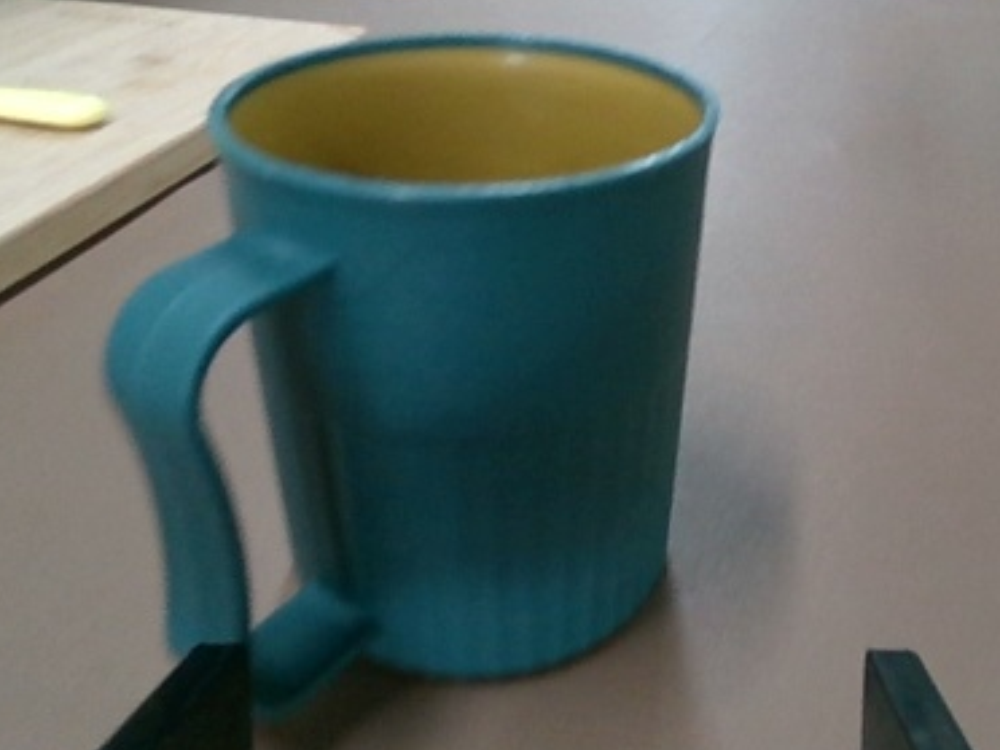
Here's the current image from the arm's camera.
<question>How far away from the viewer does the cup near x=452, y=262 sit?</question>
<answer>around 5.7 inches</answer>
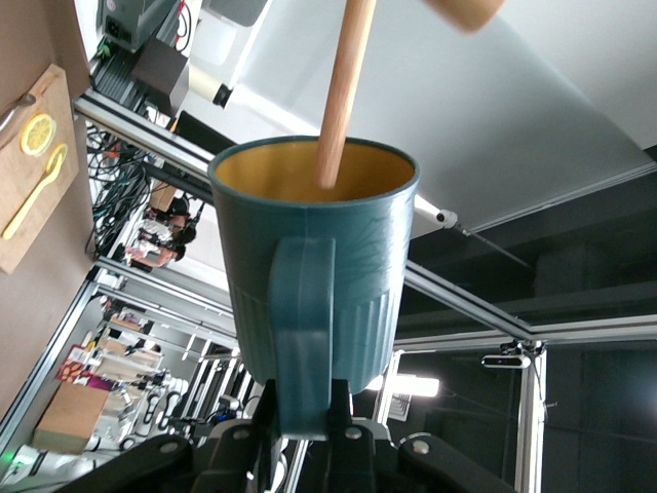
<question>How far away from the viewer does the cup near x=315, y=256 sit?</question>
<answer>around 4.2 inches</answer>
